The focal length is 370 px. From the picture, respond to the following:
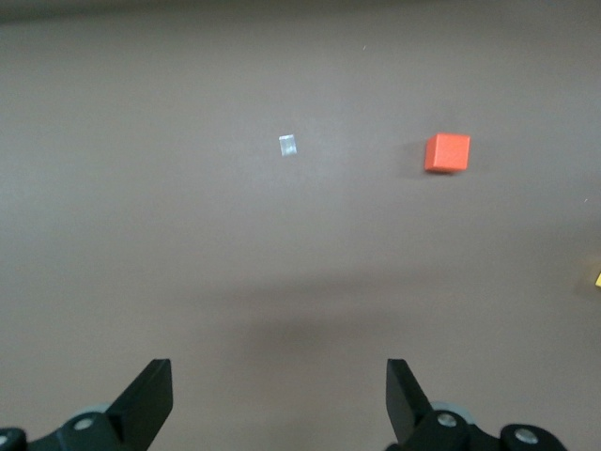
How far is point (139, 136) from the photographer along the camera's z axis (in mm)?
586

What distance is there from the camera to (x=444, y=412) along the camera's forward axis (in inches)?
4.28

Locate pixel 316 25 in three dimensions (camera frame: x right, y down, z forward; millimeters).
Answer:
(21, -318, 564)

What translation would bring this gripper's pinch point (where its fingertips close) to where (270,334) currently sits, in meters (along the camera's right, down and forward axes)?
(-0.044, 0.114, 0.445)

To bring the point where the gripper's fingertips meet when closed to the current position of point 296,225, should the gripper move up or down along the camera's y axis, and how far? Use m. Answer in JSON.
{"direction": "up", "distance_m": 0.070}

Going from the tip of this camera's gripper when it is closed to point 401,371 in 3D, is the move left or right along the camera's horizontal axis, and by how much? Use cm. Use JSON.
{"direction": "right", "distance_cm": 4.7}

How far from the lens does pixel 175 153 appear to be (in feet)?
1.927

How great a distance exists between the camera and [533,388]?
606mm

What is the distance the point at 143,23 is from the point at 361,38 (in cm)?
34.5

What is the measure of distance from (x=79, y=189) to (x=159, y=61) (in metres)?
0.246

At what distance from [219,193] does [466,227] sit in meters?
0.403

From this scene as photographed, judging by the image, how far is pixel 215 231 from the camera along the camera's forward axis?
0.597 metres

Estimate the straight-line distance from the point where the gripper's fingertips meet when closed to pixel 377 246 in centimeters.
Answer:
44.9

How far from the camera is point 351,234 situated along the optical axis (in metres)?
0.591

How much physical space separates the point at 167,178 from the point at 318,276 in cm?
29.4

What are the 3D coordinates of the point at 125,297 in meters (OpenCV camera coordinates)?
(-0.301, 0.114, 0.611)

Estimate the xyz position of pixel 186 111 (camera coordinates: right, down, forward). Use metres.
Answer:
(-0.187, -0.189, 0.581)

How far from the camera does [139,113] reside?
1.913ft

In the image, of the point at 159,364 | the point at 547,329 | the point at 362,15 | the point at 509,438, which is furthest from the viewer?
the point at 547,329

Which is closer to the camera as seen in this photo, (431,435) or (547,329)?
(431,435)

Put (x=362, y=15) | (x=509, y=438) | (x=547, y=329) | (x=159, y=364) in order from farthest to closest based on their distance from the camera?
(x=547, y=329), (x=362, y=15), (x=159, y=364), (x=509, y=438)

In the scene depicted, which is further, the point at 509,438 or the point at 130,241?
the point at 130,241

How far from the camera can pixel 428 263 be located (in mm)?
592

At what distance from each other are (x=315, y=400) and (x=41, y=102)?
2.191ft

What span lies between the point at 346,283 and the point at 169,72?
44.2cm

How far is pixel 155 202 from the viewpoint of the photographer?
0.595 meters

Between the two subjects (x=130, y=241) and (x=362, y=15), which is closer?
(x=362, y=15)
